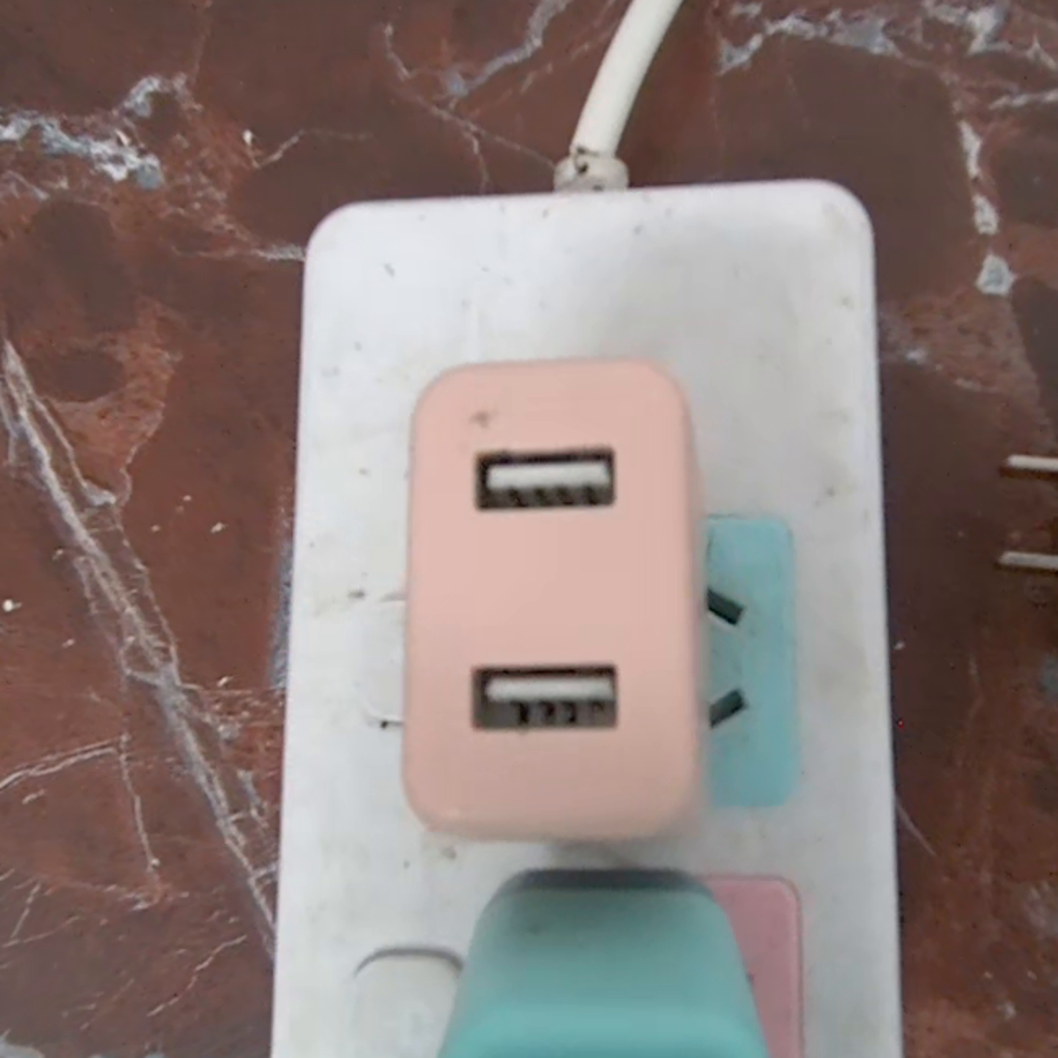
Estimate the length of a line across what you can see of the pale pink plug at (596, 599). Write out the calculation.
Physical size ≈ 2.6 cm
Opposite edges: (407, 599), (704, 599)
Apparent size = 704 - 407 = 297 px
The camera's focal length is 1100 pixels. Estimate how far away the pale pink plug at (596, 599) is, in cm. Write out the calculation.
Distance from the camera = focal length × physical size / apparent size = 1100 × 2.6 / 297 = 9.6 cm
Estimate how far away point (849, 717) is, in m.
0.133
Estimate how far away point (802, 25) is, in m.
0.184
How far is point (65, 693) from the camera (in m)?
0.180
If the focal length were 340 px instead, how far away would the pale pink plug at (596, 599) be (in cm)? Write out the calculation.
Distance from the camera = focal length × physical size / apparent size = 340 × 2.6 / 297 = 3.0 cm
